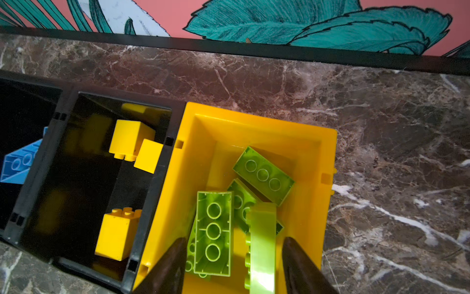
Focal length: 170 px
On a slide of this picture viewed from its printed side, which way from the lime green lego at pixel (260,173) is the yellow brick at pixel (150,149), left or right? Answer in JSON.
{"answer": "left"}
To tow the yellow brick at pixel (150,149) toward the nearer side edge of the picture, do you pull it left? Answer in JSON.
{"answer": "yes"}
